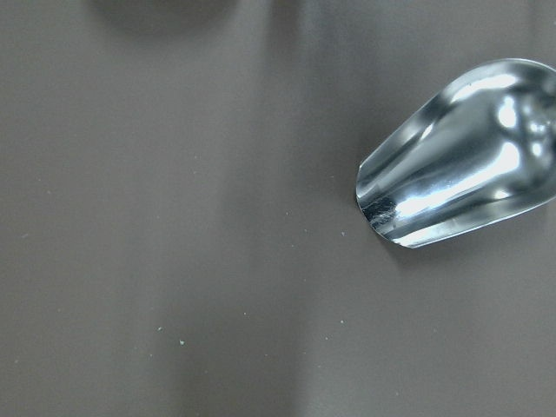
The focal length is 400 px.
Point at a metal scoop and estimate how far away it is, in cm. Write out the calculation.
Location: (467, 164)
Opposite edges: (441, 90), (486, 224)
Apparent size = sqrt((486 - 441)^2 + (224 - 90)^2) = 141 px
True size ≈ 9.7 cm
Depth = focal length * true size / apparent size = 400 * 9.7 / 141 = 27.5 cm
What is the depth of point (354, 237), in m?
0.294
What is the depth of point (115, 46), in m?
0.323
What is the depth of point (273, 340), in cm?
29.2
